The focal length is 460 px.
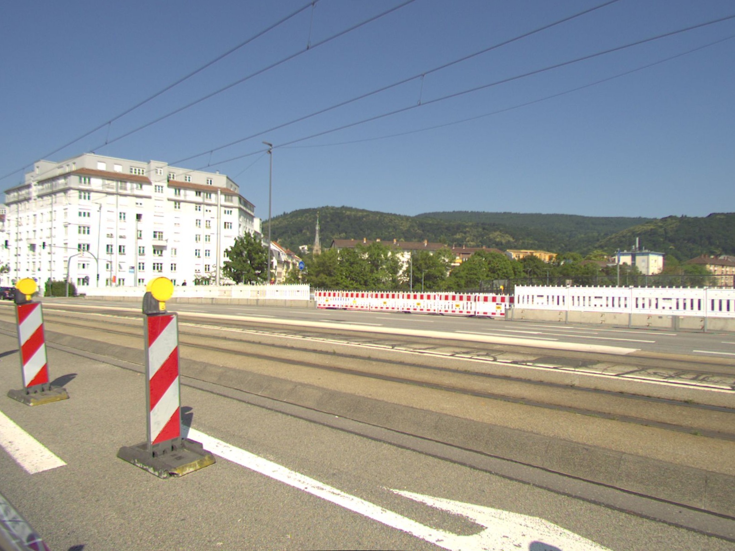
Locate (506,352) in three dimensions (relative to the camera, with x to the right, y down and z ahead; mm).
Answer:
(2470, 1340, 8201)

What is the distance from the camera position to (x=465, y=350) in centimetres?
842

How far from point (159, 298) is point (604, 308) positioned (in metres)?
37.4

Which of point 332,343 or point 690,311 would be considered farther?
point 690,311

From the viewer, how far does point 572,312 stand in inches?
704

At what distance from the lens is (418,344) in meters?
9.42

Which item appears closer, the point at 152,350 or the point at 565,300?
the point at 152,350

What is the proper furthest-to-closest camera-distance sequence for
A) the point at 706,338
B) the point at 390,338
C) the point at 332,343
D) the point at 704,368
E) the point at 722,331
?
the point at 722,331 → the point at 706,338 → the point at 390,338 → the point at 332,343 → the point at 704,368

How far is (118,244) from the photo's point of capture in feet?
258

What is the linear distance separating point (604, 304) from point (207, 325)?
46.3 feet

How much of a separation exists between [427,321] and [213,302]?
2178 centimetres

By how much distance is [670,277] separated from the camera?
23.2 meters

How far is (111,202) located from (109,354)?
80.9 metres

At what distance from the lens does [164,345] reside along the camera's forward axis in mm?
9072

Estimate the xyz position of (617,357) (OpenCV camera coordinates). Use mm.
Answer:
(4212, 1355, 7836)

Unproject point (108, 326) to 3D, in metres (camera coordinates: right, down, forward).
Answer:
(-7.67, 1.46, 13.39)

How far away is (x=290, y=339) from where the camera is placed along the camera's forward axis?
32.5ft

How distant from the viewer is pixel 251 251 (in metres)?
73.2

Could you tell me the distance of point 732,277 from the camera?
2149 centimetres

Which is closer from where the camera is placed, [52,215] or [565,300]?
[565,300]

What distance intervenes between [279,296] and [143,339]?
19.8 metres

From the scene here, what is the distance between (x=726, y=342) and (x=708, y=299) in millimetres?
4005

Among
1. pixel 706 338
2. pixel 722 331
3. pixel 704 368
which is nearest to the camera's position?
pixel 704 368
